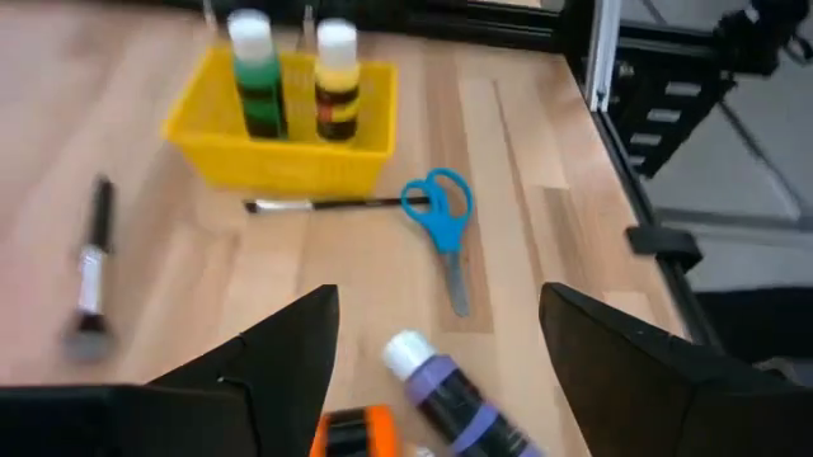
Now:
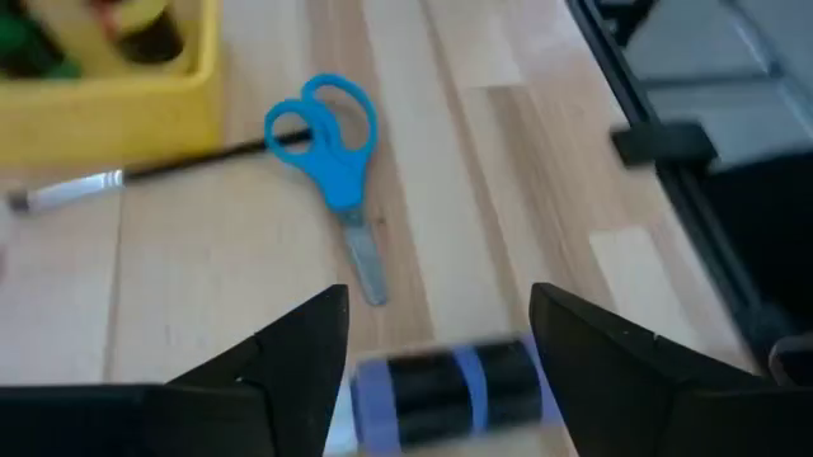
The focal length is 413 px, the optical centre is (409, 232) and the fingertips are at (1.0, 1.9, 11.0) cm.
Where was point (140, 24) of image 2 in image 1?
[343, 117]
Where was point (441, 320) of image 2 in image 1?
[501, 334]
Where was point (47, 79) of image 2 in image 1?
[277, 139]
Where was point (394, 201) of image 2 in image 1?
[477, 255]
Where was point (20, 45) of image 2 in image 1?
[275, 120]
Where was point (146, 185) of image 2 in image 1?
[324, 213]
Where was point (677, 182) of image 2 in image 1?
[671, 270]
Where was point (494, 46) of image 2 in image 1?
[550, 162]
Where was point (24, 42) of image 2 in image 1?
[277, 119]
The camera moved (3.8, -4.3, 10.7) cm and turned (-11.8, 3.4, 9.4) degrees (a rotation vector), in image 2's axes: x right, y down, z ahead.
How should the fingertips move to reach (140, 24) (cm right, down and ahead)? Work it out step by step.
Same point in image 1: (343, 117)
Lens distortion: small
With the camera's turn undone = (343, 117) rotated by (11.8, -3.4, -9.4) degrees = (284, 33)
Parallax in x = 284 - 140 = 144 px
Pixels from centre = 284 - 409 = -125 px
Depth = (focal length * move right - pixels from centre * move ahead) / parallax = (413 * 3.8 - (-125) * 10.7) / 144 = (1569.4 - (-1337.5)) / 144 = 2906.9 / 144 = 20.2 cm
Right of the camera: about -13.4 cm
Down from the camera: about -10.3 cm
From the fingertips = (right, down, depth) - fingertips = (-13.4, -10.3, 20.2) - (1.0, 1.9, 11.0) = (-14.4, -12.2, 9.2) cm
Is that point where the fingertips would close? no
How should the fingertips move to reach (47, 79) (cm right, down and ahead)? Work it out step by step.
Same point in image 1: (277, 139)
Lens distortion: small
With the camera's turn undone = (277, 139) rotated by (11.8, -3.4, -9.4) degrees = (217, 69)
Parallax in x = 217 - 47 = 170 px
Pixels from centre = 217 - 409 = -192 px
Depth = (focal length * move right - pixels from centre * move ahead) / parallax = (413 * 3.8 - (-192) * 10.7) / 170 = (1569.4 - (-2054.4)) / 170 = 3623.8 / 170 = 21.3 cm
Right of the camera: about -18.9 cm
Down from the camera: about -8.0 cm
From the fingertips = (right, down, depth) - fingertips = (-18.9, -8.0, 21.3) - (1.0, 1.9, 11.0) = (-19.9, -9.9, 10.3) cm
Is that point where the fingertips would close? no
